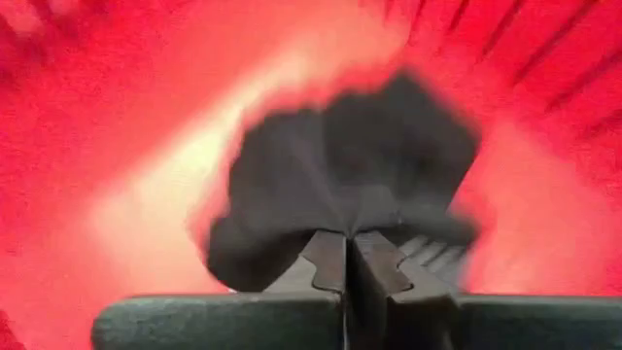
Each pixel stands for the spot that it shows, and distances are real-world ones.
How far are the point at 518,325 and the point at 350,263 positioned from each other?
0.181 ft

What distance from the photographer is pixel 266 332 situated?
3.5 cm

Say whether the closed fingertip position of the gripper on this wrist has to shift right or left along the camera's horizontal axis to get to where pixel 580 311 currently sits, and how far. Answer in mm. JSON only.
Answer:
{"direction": "right", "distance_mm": 19}

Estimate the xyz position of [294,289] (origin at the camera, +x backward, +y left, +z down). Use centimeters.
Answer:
(-5.9, 0.4, 2.1)

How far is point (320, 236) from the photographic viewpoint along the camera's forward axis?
8.5 cm

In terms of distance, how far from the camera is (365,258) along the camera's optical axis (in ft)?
0.244

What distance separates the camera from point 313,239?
0.273ft

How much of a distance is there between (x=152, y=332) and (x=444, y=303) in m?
0.036

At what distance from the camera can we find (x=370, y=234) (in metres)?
0.088

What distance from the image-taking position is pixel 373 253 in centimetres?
7.6

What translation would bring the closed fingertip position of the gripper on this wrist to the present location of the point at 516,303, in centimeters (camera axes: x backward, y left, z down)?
(7.4, -1.2, -0.4)

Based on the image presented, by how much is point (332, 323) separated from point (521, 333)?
0.069 feet

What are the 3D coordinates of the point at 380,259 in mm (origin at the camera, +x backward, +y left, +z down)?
(-73, -15, 19)

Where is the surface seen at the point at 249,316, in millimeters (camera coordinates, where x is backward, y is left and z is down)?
(-34, 7, 15)

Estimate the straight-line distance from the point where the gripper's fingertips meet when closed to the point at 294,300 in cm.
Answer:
7.6

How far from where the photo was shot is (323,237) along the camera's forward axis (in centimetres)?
8.5

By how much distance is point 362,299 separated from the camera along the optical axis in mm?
80

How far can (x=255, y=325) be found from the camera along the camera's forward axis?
3.4 cm

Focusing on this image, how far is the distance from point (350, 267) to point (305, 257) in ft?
0.065

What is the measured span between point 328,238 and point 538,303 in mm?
53
